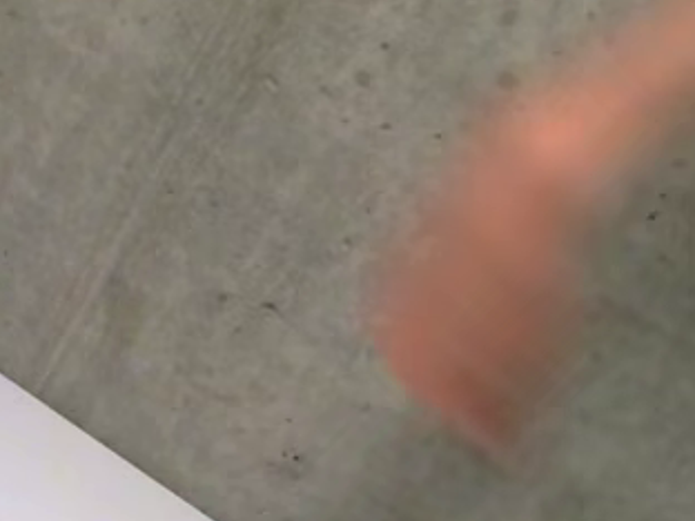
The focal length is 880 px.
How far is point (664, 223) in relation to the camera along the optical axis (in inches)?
24.82

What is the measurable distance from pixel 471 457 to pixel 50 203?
0.39 m

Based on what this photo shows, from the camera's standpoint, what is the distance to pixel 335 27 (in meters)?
0.66

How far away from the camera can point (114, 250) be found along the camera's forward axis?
2.282ft

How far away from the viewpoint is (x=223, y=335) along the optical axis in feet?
2.25

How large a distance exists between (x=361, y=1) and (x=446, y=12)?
64 millimetres

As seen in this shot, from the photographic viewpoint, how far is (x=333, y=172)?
66.5cm

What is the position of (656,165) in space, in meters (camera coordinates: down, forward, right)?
(-0.067, 0.627, 0.216)

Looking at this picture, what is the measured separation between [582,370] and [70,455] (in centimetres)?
38.2

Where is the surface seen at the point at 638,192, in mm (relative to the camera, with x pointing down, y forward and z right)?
(-48, 631, 204)

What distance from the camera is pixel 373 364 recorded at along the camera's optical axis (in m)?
0.67

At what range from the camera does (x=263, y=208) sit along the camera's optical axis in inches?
26.57

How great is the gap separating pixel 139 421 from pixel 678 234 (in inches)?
16.93

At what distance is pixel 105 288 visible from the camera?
699 mm

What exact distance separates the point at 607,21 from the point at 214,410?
41.2 centimetres

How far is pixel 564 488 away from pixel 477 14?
0.35m

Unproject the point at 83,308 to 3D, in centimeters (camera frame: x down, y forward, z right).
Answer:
(3.9, 70.2, -21.4)

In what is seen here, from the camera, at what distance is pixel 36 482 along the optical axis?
588mm
